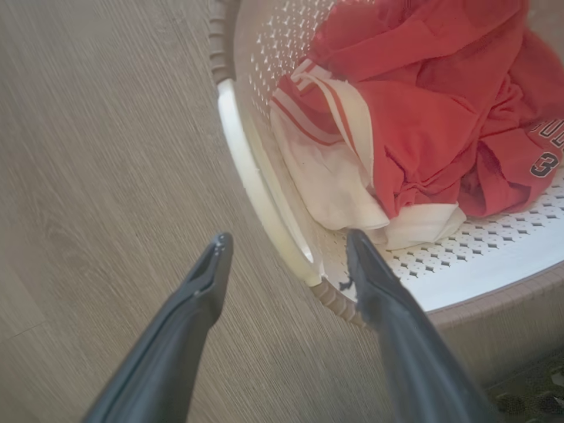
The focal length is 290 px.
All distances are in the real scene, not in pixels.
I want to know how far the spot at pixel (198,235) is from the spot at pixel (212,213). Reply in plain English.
The straight-line distance between the spot at pixel (198,235) and the spot at pixel (212,213) is 3 cm.
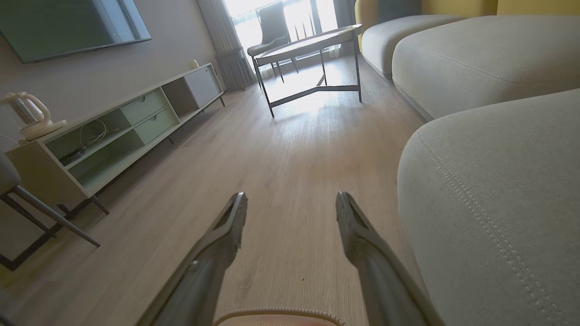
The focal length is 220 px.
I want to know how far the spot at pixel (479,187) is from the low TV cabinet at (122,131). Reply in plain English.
The straight-line distance between the spot at pixel (479,187) and the low TV cabinet at (122,131) is 181 cm.
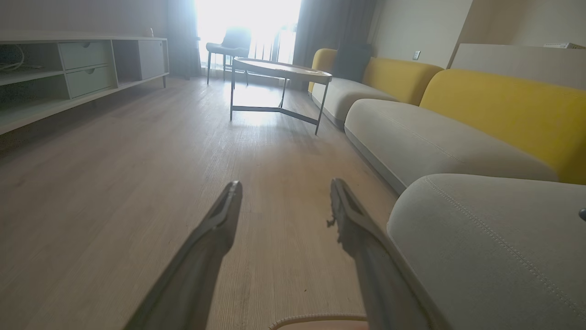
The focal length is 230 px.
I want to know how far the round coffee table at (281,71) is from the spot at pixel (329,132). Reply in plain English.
The straight-line distance between the round coffee table at (281,71) and the spot at pixel (329,132) is 65 cm.
